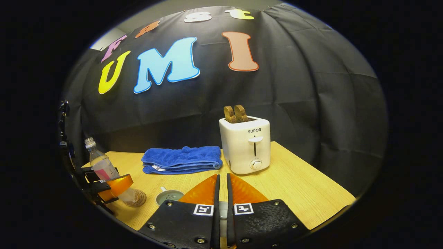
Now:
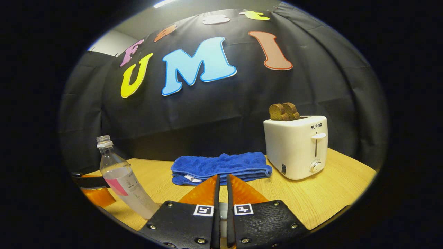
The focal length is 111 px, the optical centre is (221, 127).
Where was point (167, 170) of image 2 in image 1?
[139, 161]
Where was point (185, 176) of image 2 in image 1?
[152, 166]
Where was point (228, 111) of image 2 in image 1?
[189, 109]
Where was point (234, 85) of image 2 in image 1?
[197, 86]
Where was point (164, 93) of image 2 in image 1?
[135, 91]
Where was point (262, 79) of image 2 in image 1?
[223, 80]
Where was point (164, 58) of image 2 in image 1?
[139, 57]
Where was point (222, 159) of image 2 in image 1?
[183, 152]
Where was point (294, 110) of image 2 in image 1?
[243, 113]
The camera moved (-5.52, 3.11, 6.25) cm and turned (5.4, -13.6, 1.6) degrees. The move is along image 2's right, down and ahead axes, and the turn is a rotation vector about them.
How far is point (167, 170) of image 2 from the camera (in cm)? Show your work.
Same point in image 1: (139, 161)
Lens distortion: too large to triangulate
Depth ≈ 39.3 cm
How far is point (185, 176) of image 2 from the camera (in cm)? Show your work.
Same point in image 1: (152, 166)
Lens distortion: too large to triangulate
Depth ≈ 30.1 cm
